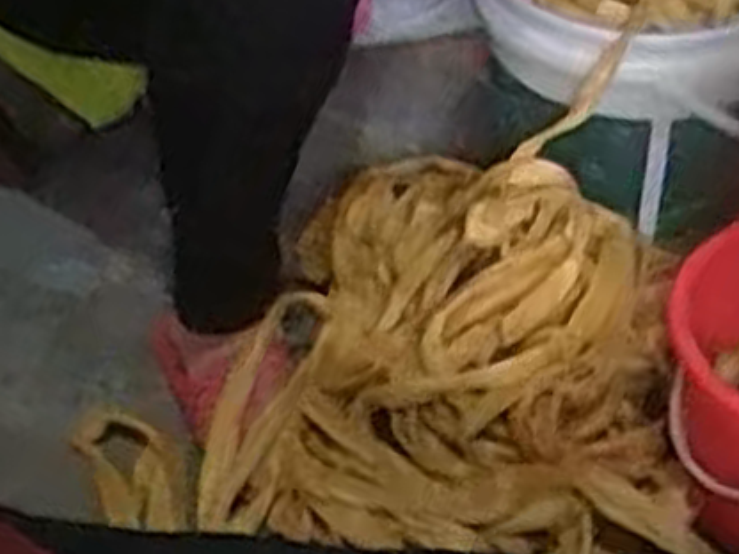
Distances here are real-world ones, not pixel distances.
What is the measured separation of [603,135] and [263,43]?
32.4 cm

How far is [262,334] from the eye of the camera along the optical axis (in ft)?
3.504

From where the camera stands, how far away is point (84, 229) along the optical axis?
129.0 cm

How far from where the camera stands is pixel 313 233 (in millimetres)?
1214

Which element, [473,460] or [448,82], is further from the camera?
[448,82]

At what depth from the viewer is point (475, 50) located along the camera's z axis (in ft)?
4.744

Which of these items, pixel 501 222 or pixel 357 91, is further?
pixel 357 91

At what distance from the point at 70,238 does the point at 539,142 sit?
48.5 centimetres

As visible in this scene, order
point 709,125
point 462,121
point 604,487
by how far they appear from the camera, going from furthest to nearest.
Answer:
point 462,121 > point 709,125 > point 604,487

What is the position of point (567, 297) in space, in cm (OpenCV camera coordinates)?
(14.9, 1.5, 101.8)

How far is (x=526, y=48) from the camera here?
1.089m

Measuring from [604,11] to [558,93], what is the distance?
7.2 centimetres

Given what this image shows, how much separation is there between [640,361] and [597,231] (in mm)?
110

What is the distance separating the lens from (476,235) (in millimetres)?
1061

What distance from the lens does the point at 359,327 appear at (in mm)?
1069

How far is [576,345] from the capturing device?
100.6cm

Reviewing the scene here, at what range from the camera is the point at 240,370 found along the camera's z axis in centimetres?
106.2

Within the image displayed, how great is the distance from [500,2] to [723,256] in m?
0.269

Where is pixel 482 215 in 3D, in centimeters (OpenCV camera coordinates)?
(8.9, -4.8, 107.1)

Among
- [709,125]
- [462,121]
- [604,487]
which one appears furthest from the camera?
[462,121]

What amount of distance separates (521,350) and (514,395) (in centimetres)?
3.4

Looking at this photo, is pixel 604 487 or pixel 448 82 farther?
pixel 448 82

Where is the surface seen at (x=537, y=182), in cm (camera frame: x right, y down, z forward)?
(12.9, -7.3, 104.4)
